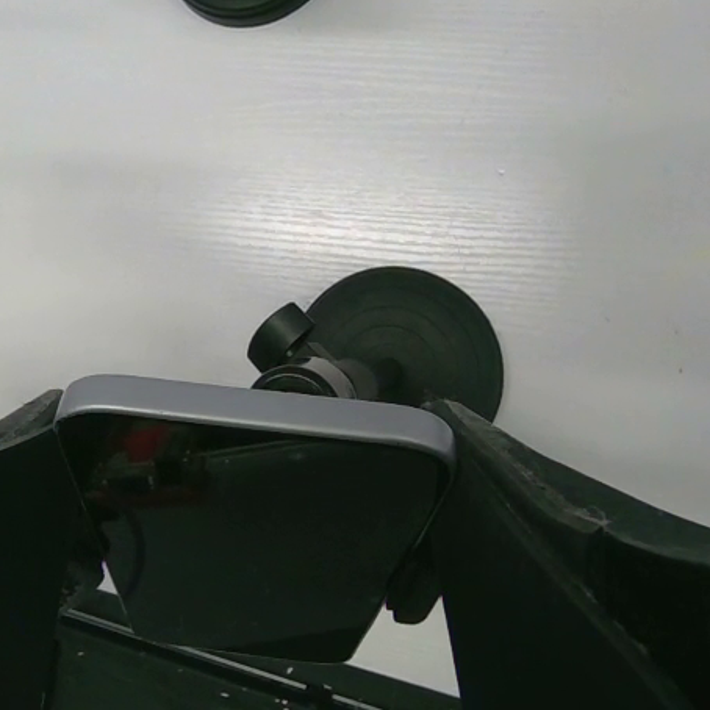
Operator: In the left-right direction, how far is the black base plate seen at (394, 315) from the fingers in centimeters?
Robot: About 6.9 centimetres to the right.
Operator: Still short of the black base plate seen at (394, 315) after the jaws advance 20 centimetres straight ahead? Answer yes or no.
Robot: no
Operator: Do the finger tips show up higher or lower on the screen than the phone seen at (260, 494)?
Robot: In the image, the finger tips appear higher than the phone seen at (260, 494).
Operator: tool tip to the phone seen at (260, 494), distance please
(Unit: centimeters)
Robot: 3.3 centimetres in a straight line.
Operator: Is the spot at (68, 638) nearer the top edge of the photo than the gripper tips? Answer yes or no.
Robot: No.
